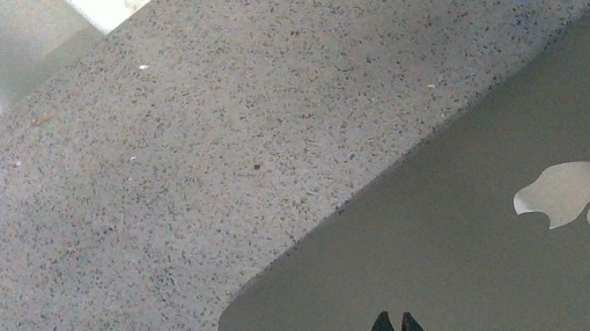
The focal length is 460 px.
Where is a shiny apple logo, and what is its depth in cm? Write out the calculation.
Position in the image: (565, 193)
Opposite edges: (565, 163), (565, 225)
Size in pixels = 225 − 163 = 62 px
Real size ≈ 3.2 cm
Depth = focal length × real size / size in pixels = 460 × 3.2 / 62 = 23.7 cm
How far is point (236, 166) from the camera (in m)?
0.279
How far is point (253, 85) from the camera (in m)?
0.290
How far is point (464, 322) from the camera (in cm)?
22.0
